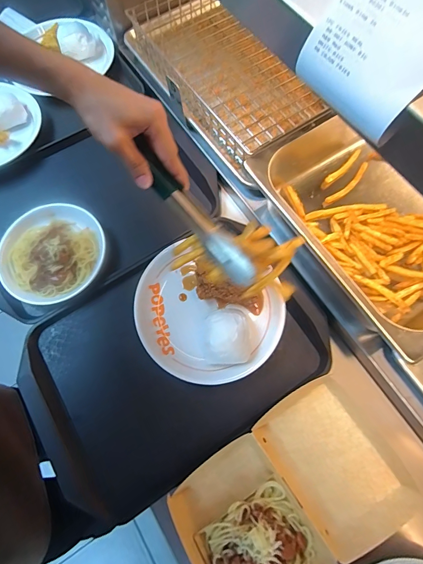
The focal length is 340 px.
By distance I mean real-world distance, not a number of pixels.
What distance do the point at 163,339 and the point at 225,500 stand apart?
0.22 m

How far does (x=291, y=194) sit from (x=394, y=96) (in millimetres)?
370

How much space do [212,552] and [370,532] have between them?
194 mm

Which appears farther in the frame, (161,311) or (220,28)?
(220,28)

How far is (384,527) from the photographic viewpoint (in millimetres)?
438

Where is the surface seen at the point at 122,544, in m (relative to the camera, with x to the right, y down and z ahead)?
(-0.288, 0.835, 1.149)

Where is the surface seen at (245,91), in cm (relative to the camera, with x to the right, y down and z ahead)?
(6.4, -36.4, 61.4)

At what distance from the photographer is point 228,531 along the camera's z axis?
0.44 meters

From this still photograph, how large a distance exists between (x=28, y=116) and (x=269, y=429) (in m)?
0.70

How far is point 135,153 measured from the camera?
0.34 meters

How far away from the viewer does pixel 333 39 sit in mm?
200

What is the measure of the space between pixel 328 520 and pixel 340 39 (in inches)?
20.84

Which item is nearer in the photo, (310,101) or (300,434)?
(300,434)

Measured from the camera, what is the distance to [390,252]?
0.52 m

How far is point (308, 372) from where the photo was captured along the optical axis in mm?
515

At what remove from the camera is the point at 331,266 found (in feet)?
1.37

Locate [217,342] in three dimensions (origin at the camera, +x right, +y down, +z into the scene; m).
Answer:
(0.007, 0.080, 0.476)

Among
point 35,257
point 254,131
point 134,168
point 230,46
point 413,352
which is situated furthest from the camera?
point 230,46

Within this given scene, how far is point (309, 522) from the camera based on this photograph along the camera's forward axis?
45.6cm

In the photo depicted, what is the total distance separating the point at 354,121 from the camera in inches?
8.21

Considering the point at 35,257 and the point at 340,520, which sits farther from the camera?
the point at 35,257

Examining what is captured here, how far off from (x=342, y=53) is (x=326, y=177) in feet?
1.25

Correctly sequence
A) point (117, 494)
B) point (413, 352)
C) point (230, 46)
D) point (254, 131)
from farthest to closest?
point (230, 46)
point (254, 131)
point (117, 494)
point (413, 352)
